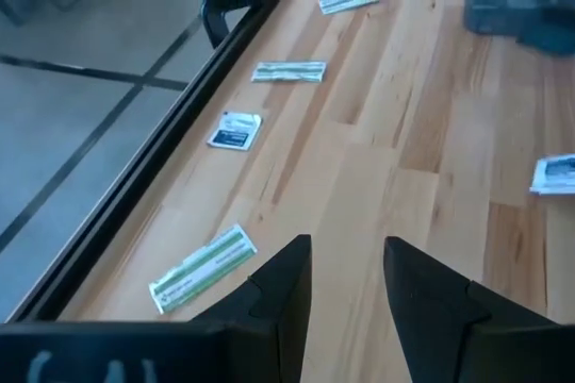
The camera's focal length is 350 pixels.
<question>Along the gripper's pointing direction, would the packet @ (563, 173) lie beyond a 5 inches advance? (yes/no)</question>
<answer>yes</answer>
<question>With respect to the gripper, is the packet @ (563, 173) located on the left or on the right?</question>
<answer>right</answer>
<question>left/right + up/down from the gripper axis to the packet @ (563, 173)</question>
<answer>7.5 inches to the right, 1.0 inches down</answer>
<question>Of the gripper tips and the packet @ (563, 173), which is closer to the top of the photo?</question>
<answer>the packet @ (563, 173)</answer>
